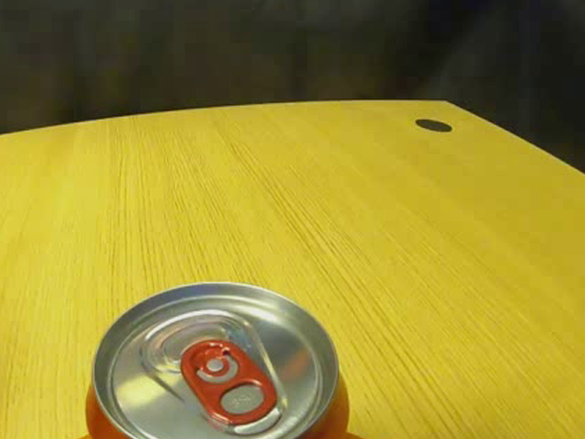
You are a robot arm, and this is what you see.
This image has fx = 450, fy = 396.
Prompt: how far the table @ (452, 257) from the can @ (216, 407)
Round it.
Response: 25 centimeters.

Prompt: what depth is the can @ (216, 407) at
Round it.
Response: 8 centimeters.

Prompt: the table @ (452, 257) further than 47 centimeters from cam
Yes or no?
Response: No.

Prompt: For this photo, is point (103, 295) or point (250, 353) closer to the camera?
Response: Point (250, 353).

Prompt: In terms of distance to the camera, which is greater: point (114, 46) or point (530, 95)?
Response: Point (530, 95).

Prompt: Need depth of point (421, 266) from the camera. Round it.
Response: 28 centimeters.

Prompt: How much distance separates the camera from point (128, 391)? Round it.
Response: 8 centimeters.

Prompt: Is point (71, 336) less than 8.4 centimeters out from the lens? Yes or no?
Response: No.

